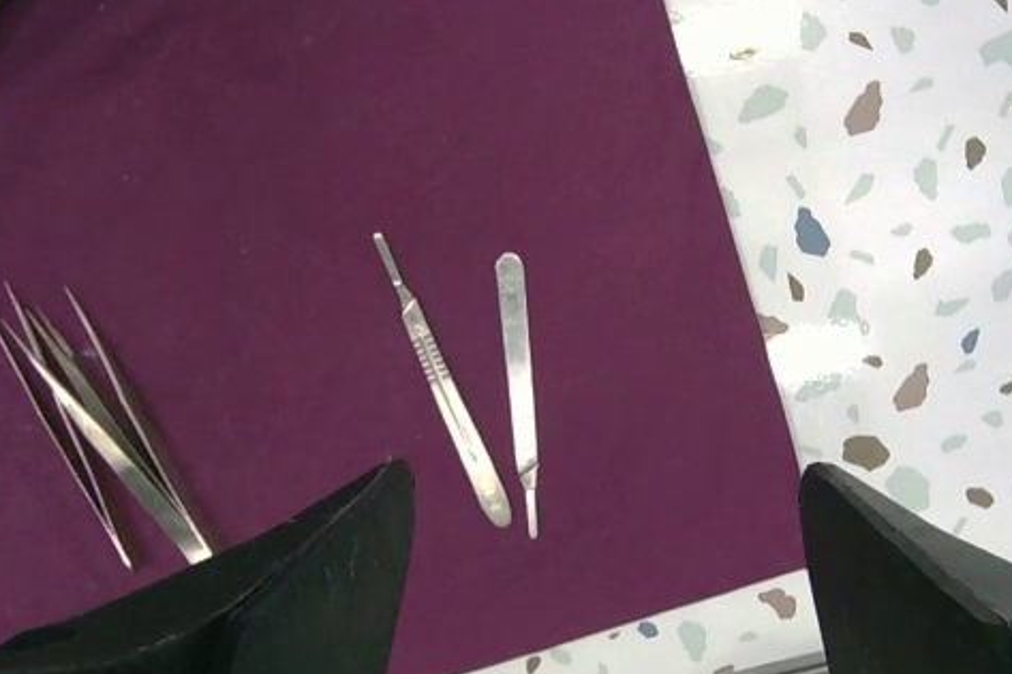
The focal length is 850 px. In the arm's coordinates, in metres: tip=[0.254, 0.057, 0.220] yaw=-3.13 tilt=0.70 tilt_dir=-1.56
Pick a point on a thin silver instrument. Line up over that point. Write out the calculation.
Thin silver instrument: pixel (461, 429)
Going straight down, the gripper lands at: (609, 340)
Offset right in the image ≈ -0.063 m
Offset up in the image ≈ -0.038 m
Image right, in the arm's axes = (cos(yaw), sin(yaw)) = (cos(-3.13), sin(-3.13)) = (-1.000, -0.012)
Image up, in the arm's axes = (-sin(yaw), cos(yaw)) = (0.012, -1.000)
Move = offset right × image right + offset up × image up = -0.063 × (-1.000, -0.012) + (-0.038) × (0.012, -1.000) = (0.063, 0.039) m
New position = tip + move = (0.254, 0.057) + (0.063, 0.039) = (0.317, 0.096) m
Distance to move = √(0.063² + 0.039²) = 0.074 m
Lined up to begin with (within 0.02 m)? 0.074 ≥ 0.02, so no
